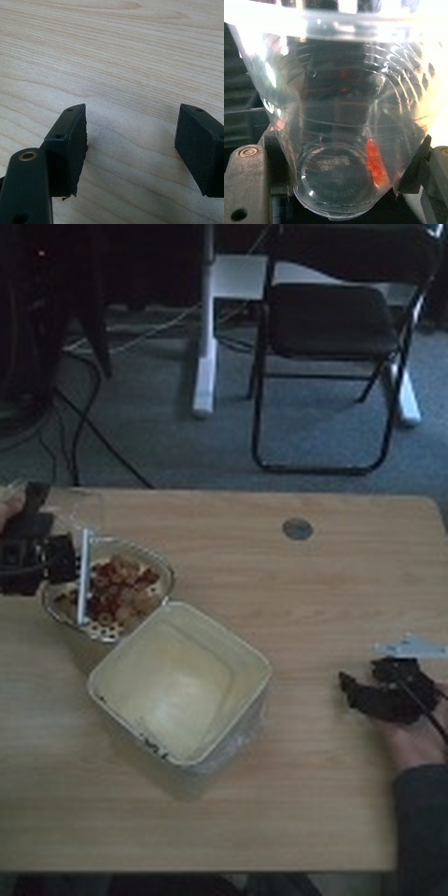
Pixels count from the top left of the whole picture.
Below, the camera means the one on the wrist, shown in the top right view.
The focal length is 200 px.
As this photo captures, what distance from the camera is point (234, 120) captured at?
186.2cm

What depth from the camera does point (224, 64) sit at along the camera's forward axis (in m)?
1.73

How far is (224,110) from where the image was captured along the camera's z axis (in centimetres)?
182.4

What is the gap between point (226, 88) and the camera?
1.78m

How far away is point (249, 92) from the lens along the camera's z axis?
1.83 m

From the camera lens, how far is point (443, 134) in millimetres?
375
